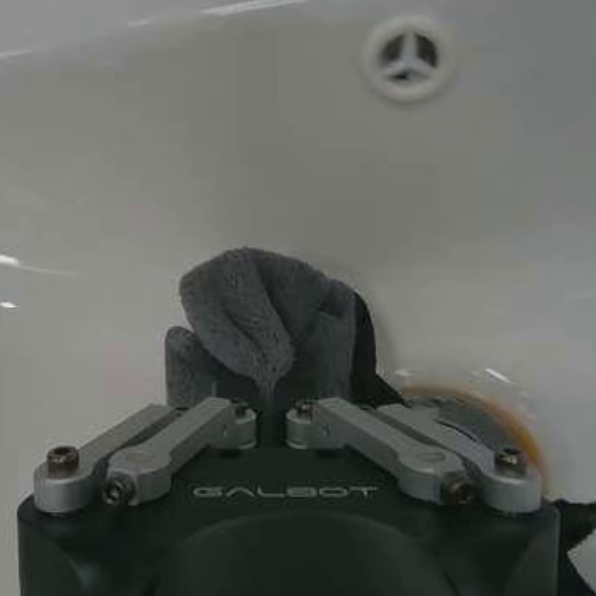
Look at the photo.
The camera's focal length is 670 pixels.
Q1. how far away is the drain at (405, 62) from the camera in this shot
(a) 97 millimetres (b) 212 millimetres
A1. b

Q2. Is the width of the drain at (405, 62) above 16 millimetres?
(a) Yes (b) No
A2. a

